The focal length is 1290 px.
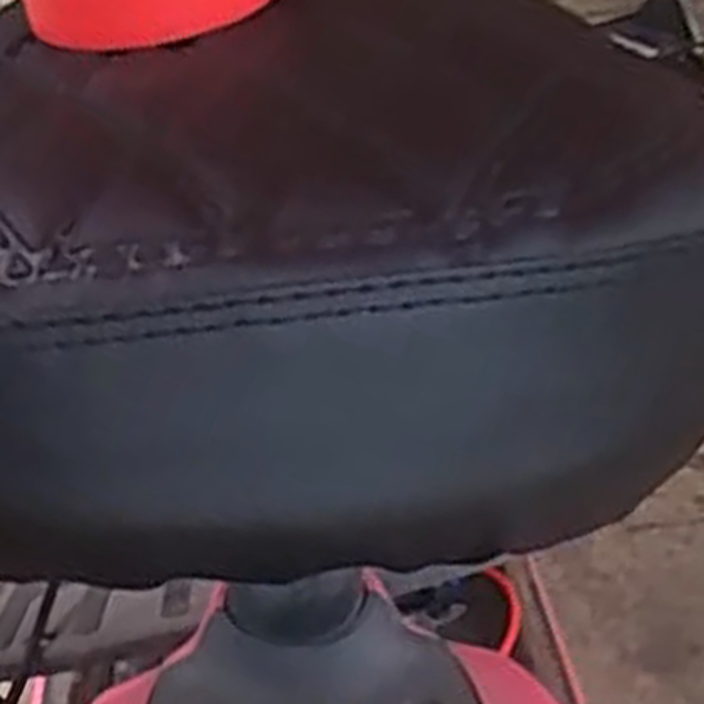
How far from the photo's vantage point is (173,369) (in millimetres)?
198

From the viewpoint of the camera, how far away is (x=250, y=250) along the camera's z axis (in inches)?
7.90

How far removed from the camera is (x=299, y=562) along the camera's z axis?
0.697 feet

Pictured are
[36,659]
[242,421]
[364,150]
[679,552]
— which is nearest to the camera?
[242,421]

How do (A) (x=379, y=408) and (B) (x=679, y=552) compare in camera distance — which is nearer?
(A) (x=379, y=408)

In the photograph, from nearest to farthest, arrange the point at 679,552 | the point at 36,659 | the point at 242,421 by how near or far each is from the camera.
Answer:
the point at 242,421 → the point at 36,659 → the point at 679,552

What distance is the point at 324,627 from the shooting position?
1.283 ft

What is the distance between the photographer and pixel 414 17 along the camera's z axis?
273 mm

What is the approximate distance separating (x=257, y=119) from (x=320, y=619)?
197 mm

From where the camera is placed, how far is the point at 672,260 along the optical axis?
22.0 centimetres

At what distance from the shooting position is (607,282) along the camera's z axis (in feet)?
0.695

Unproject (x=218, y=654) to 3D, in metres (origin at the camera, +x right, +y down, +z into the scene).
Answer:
(-0.043, 0.098, 0.411)

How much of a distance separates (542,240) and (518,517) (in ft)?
0.154

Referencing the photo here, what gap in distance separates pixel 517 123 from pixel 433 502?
0.071 metres

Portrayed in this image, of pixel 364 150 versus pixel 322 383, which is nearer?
pixel 322 383

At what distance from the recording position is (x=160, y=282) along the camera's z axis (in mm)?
199

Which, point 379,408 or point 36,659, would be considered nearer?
point 379,408

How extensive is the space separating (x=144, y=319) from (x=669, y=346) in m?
0.088

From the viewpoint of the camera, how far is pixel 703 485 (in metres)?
1.271

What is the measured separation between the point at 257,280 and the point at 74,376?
0.106ft

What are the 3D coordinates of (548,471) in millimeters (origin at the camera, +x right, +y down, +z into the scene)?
(32, 20, 215)

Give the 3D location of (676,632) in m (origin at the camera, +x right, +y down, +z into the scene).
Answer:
(0.279, 0.243, 1.127)
